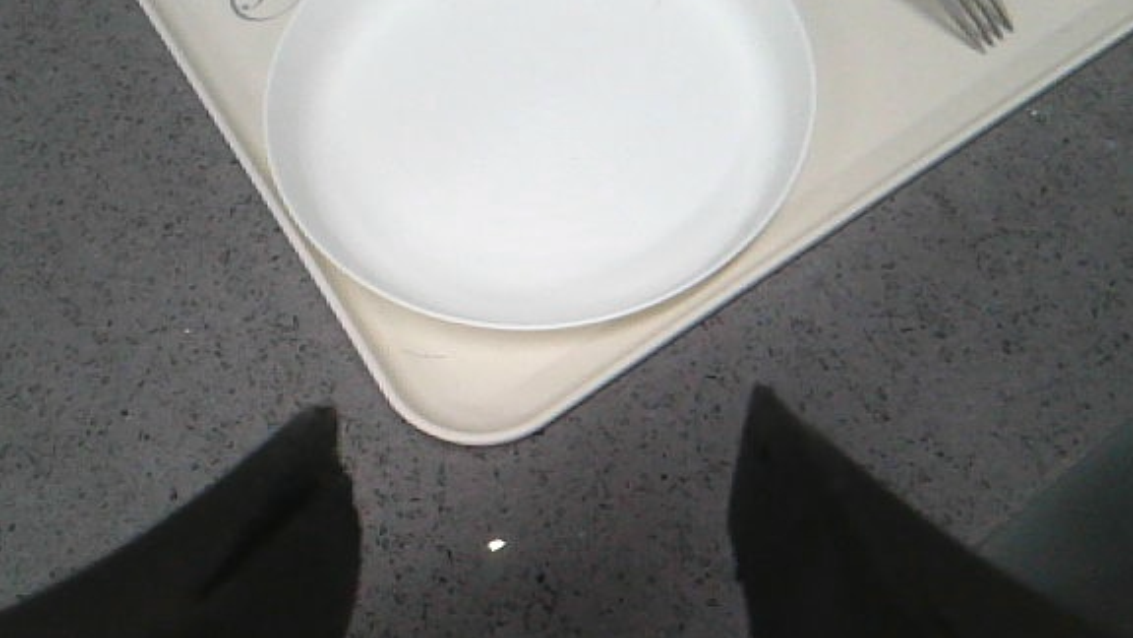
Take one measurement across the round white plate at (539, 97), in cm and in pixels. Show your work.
Real span ≈ 18.0 cm
Edge pixels: (268, 105), (813, 105)
Span in the image = 813 − 268 = 545 px
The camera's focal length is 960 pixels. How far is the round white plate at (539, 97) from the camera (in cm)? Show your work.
Depth = focal length × real span ÷ span in the image = 960 × 18.0 ÷ 545 = 31.7 cm
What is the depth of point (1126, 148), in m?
0.32
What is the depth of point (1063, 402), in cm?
27.7
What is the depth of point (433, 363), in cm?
29.6
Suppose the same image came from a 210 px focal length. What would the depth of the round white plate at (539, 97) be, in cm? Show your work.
Depth = focal length × real span ÷ span in the image = 210 × 18.0 ÷ 545 = 6.9 cm
